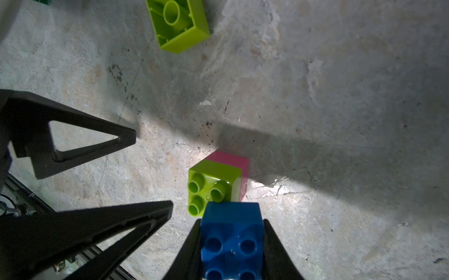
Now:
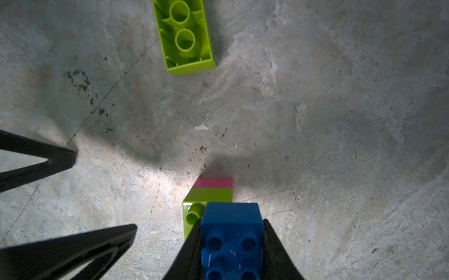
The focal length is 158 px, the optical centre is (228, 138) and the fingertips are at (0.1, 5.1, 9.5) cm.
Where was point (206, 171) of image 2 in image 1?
[213, 146]
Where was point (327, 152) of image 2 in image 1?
[355, 121]
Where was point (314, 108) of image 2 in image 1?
[334, 62]
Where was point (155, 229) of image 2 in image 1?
[179, 195]
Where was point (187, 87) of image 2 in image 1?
[189, 63]
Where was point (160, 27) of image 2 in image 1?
[150, 7]
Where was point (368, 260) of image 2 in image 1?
[426, 270]
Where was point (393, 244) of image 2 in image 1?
out of view
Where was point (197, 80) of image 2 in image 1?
[196, 54]
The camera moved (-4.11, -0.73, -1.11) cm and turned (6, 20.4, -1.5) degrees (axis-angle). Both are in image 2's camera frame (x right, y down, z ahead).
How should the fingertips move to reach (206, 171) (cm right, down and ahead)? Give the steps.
In image 1: (213, 146)
Lens distortion: small
Without the rotation = (213, 146) rotated by (-6, -20.4, 1.5) degrees = (150, 163)
Parallax in x = 150 - 206 = -56 px
Pixels from centre = 150 - 228 = -78 px
Depth = (focal length · move right - pixels from centre · move ahead) / parallax = (158 · (-4.11) - (-78) · (-1.11)) / (-56) = (-649.38 - 86.58) / (-56) = -735.96 / (-56) = 13.1 cm
Right of the camera = (x - centre x) · depth / focal length = (206 - 228) · 13.1 / 158 = -1.8 cm
Down from the camera = (y - centre y) · depth / focal length = (171 - 138) · 13.1 / 158 = 2.7 cm
Offset = (right, down, depth) - fingertips = (-1.8, 2.7, 13.1) - (0.1, 5.1, 9.5) = (-1.9, -2.4, 3.6) cm
Between the fingers? no
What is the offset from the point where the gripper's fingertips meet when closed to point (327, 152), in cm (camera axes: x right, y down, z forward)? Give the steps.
In image 1: (355, 121)
Lens distortion: small
Without the rotation = (355, 121) rotated by (-6, -20.4, 1.5) degrees = (280, 141)
Parallax in x = 280 - 327 = -47 px
Pixels from centre = 280 - 228 = 52 px
Depth = (focal length · move right - pixels from centre · move ahead) / parallax = (158 · (-4.11) - 52 · (-1.11)) / (-47) = (-649.38 - (-57.72)) / (-47) = -591.66 / (-47) = 12.6 cm
Right of the camera ≈ 7.8 cm
Down from the camera ≈ 1.0 cm
Offset = (right, down, depth) - fingertips = (7.8, 1.0, 12.6) - (0.1, 5.1, 9.5) = (7.7, -4.1, 3.1) cm
Between the fingers? no
